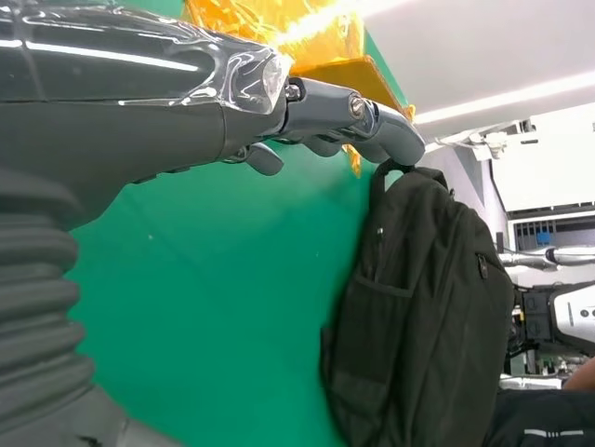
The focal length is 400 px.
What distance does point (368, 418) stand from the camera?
465 millimetres

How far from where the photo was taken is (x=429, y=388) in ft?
1.497

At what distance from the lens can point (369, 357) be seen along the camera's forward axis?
48.5 centimetres

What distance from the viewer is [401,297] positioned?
0.511m
